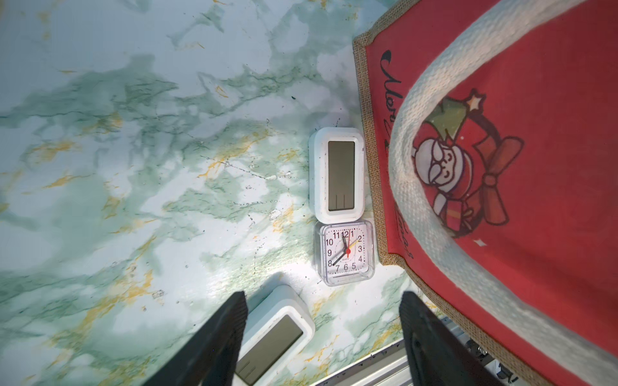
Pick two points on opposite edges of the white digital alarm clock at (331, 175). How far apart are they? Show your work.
True span ≈ 5.5 cm
Endpoints: (309, 175), (363, 175)
Span in pixels = 363 - 309 = 54 px
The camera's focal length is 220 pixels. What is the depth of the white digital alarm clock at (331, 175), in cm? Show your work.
Distance from the camera = focal length * true span / span in pixels = 220 * 5.5 / 54 = 22.4 cm
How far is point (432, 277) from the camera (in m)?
0.208
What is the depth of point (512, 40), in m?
0.091
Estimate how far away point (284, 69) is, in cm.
21.5
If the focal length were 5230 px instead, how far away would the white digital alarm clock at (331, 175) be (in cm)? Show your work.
Distance from the camera = focal length * true span / span in pixels = 5230 * 5.5 / 54 = 532.7 cm
